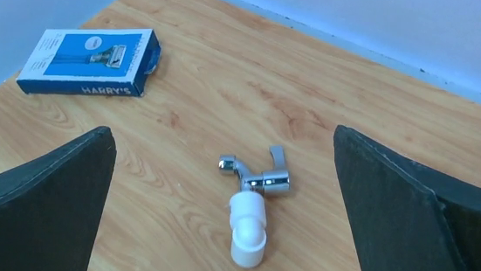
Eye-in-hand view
the white elbow fitting located at <246, 201> len	74 mm
width of the white elbow fitting located at <246, 201>	32 mm
the shiny chrome faucet located at <269, 183> range from camera	410 mm
the white elbow fitting located at <246, 201> / the shiny chrome faucet located at <269, 183> distance	40 mm
the white elbow fitting located at <246, 201> range from camera	383 mm
